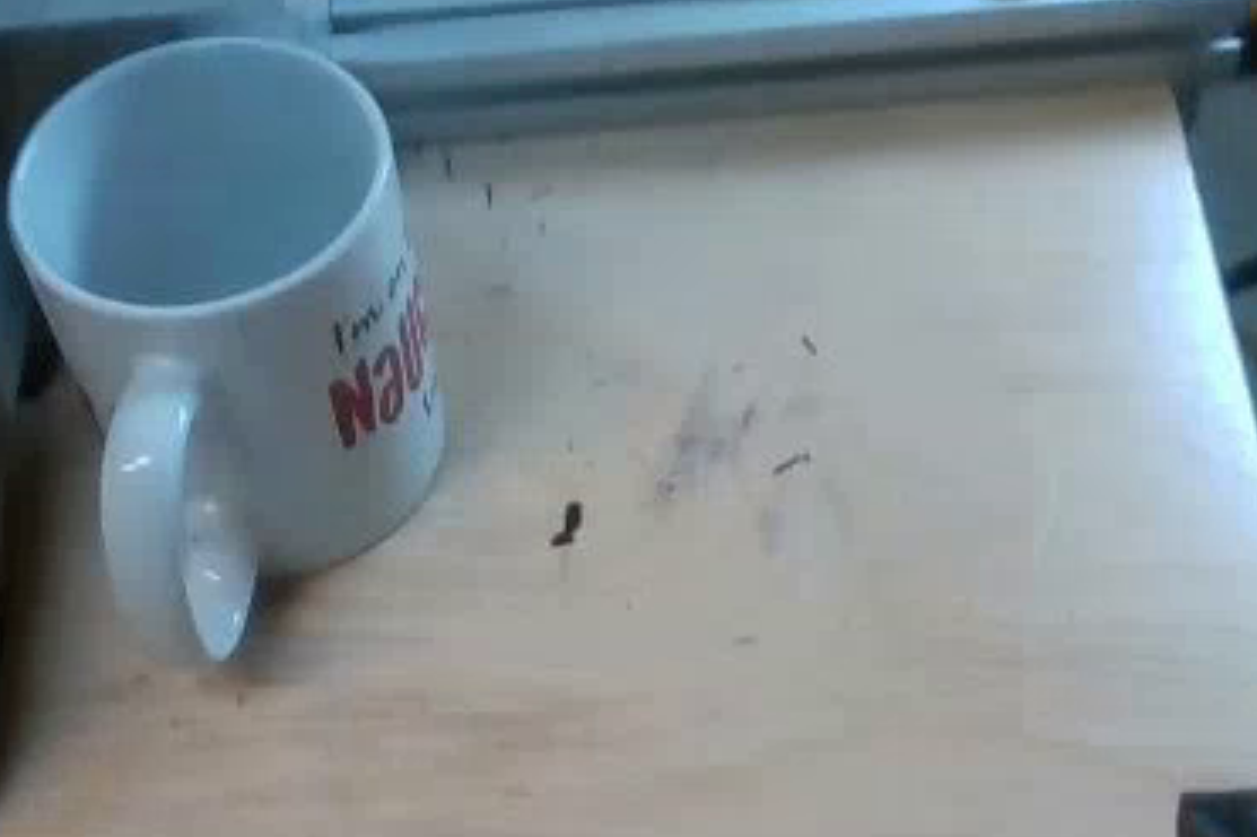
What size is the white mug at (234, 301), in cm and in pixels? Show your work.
Actual span ≈ 12.2 cm
Edges: (161, 49), (311, 567)
Span in the image = √((311 - 161)² + (567 - 49)²) = 539 px
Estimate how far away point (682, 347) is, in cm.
52.3
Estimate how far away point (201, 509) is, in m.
0.432
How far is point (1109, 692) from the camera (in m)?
0.451
